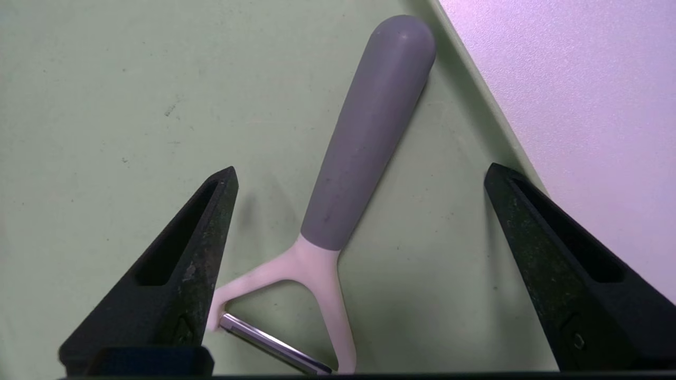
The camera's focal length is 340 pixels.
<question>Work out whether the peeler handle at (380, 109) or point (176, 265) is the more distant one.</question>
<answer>The peeler handle at (380, 109) is the farther one.</answer>
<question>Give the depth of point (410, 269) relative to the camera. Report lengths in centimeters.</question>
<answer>I'd estimate 14.3 cm.</answer>
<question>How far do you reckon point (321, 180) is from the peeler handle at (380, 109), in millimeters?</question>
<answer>Close to 35 mm.</answer>
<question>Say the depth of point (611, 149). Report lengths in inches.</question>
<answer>4.9 in or so.</answer>
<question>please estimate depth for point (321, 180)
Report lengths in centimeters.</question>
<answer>Somewhere near 13.1 cm.</answer>
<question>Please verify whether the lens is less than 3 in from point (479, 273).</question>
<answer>No</answer>
